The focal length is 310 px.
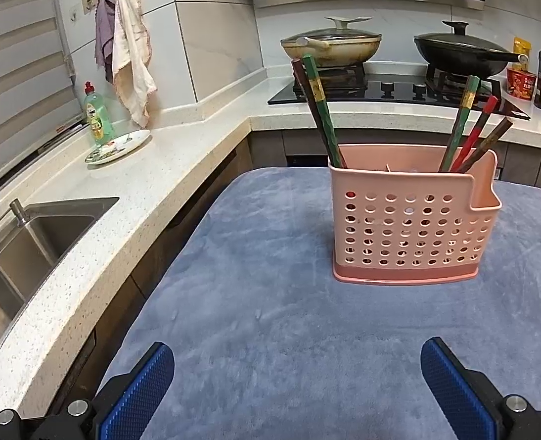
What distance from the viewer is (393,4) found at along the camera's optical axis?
88.4 cm

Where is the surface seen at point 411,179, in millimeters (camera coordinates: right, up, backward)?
(121, 38, -243)

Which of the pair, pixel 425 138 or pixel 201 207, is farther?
pixel 425 138

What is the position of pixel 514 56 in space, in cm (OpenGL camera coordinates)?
(50.7, 37.7, -42.4)

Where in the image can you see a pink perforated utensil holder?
(413, 223)

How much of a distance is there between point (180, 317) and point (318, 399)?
183mm

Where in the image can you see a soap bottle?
(97, 114)

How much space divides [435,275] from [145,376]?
32.2 centimetres

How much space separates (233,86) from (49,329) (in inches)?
34.16

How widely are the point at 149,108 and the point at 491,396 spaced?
938 millimetres

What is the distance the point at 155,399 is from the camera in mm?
88

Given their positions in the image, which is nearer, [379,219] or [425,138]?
[379,219]

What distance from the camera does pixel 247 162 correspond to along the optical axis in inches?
31.39

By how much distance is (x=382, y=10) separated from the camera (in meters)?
0.916

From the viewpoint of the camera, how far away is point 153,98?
0.784 metres

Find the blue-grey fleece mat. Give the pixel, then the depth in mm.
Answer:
(294, 327), 298 mm

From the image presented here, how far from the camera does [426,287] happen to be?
0.309 metres

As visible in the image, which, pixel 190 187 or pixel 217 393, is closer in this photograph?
pixel 217 393

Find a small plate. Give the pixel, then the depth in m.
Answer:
(118,146), 0.756 m

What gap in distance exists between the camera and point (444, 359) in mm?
83

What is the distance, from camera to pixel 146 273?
43.7 centimetres
